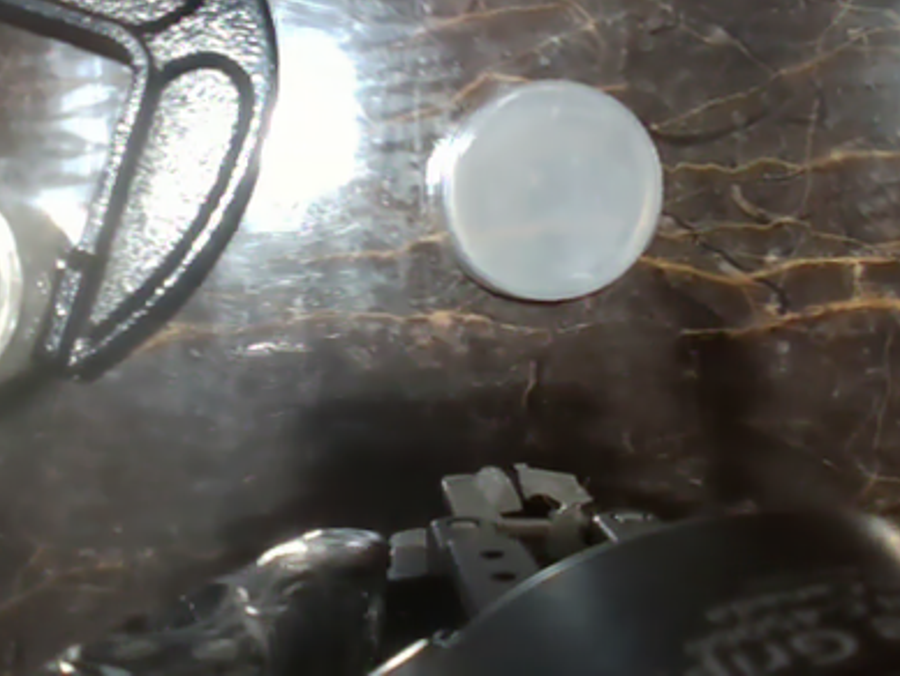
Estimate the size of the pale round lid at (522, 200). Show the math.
Actual size ≈ 6.4 cm
Endpoints: (447, 226), (658, 155)
Size in the image = √((658 - 447)² + (226 - 155)²) = 223 px
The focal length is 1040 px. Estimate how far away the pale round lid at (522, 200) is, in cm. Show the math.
Depth = focal length × actual size / size in the image = 1040 × 6.4 / 223 = 29.8 cm
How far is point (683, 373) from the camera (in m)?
0.322
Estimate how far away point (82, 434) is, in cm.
31.6
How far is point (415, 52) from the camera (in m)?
0.318
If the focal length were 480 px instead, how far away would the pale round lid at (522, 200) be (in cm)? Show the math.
Depth = focal length × actual size / size in the image = 480 × 6.4 / 223 = 13.8 cm
